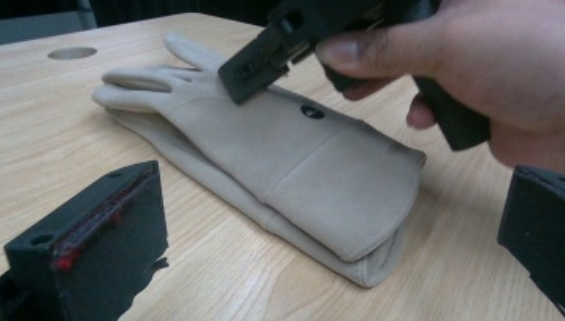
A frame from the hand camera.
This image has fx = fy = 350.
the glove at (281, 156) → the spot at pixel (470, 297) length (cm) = 11.1
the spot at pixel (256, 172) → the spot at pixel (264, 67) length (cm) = 5.6
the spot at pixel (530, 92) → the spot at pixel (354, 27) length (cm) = 7.6
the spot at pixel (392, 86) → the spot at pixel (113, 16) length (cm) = 109.7
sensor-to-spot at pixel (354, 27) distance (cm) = 15.4
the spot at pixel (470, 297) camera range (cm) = 14.8
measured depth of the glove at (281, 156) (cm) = 18.4
